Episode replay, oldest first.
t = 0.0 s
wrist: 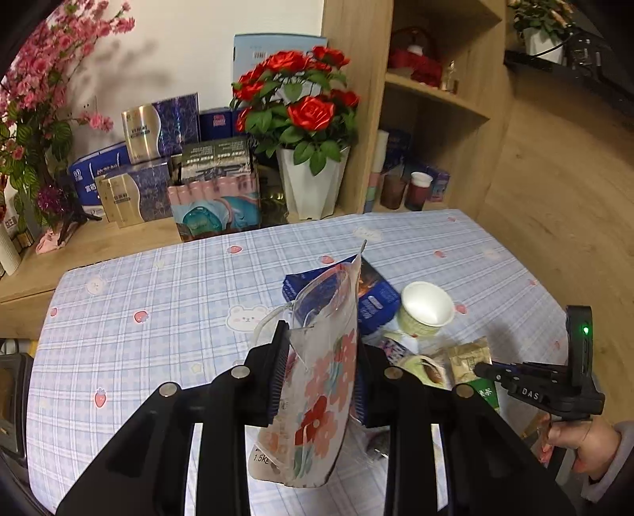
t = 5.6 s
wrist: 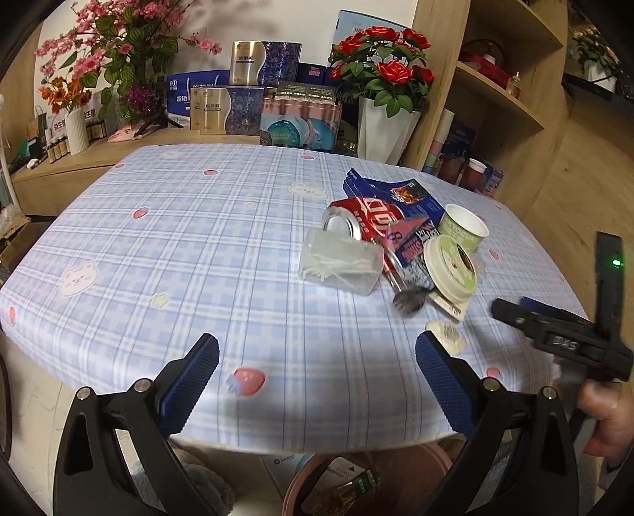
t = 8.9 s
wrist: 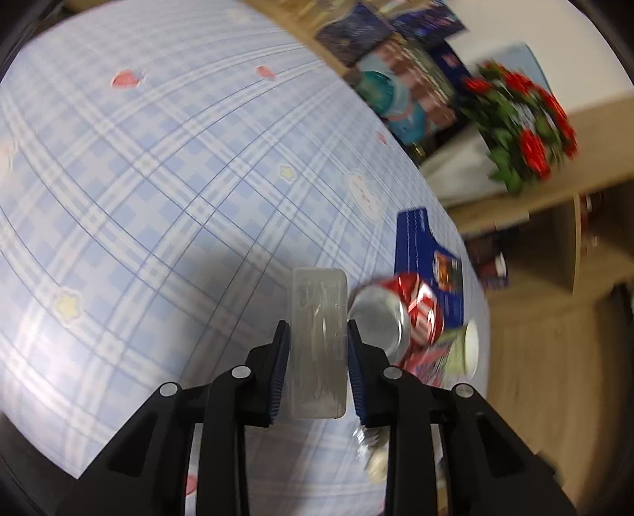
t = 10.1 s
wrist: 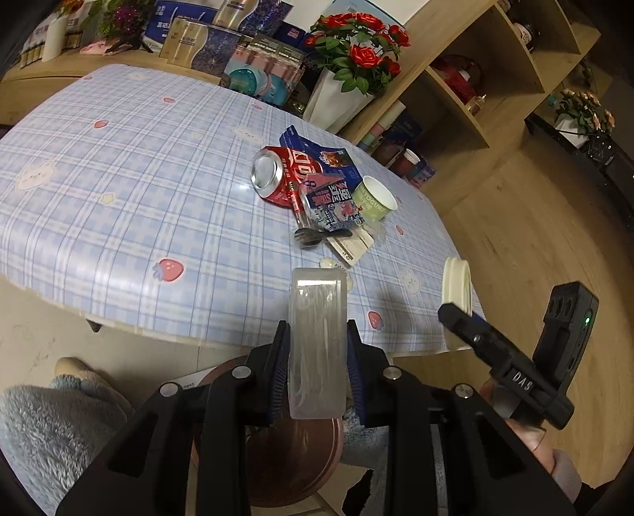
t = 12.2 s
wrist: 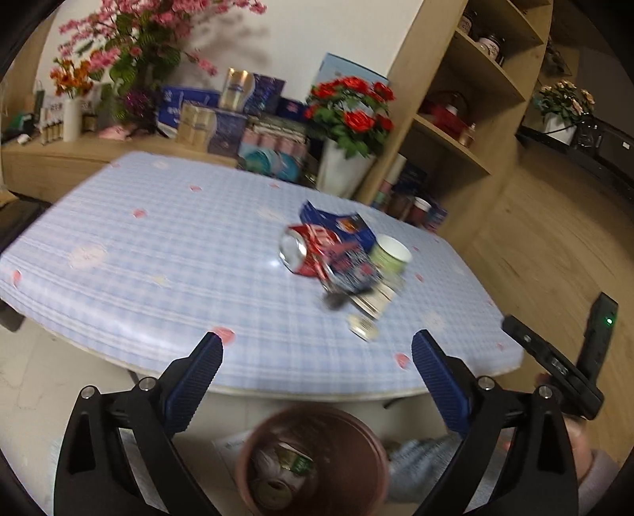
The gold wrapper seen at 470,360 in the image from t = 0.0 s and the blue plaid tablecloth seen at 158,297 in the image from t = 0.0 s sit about 48.5cm from each other.
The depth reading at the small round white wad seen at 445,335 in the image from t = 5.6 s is 21.7cm.
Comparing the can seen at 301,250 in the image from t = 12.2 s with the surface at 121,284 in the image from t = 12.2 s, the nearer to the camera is the surface at 121,284 in the image from t = 12.2 s.
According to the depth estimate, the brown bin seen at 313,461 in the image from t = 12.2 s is 47.5cm from the camera.
